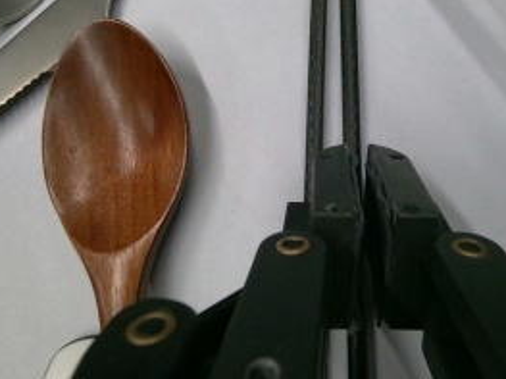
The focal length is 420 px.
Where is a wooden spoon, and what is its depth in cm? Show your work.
Location: (116, 116)
Endpoints: (45, 173), (185, 173)
Size in the image = 185 - 45 = 140 px
Actual size ≈ 3.8 cm
Distance from the camera = focal length · actual size / size in the image = 420 · 3.8 / 140 = 11.4 cm
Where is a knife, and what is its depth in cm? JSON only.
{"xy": [25, 58], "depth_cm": 13.3}
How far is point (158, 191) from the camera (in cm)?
10.6
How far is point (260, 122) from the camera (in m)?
0.12
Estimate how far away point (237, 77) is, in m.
0.13
